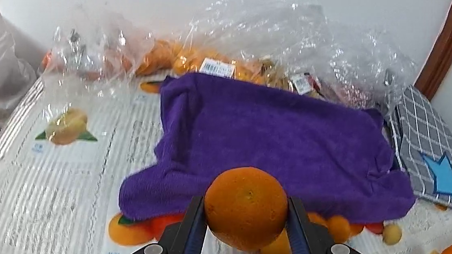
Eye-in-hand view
Would cropping away the right half of this picture keep the part of the purple towel at pixel (330, 157) in view?
=> No.
Leave the rightmost of the two items and take the other. Which one gets taken, the pale yellow fruit at pixel (65, 129) or the big orange at pixel (246, 206)?
=> The pale yellow fruit.
If the gripper were lined up over the big orange at pixel (246, 206) but meant to reach the pale yellow fruit at pixel (65, 129), which way should it shift in the image, left or right?
=> Left.
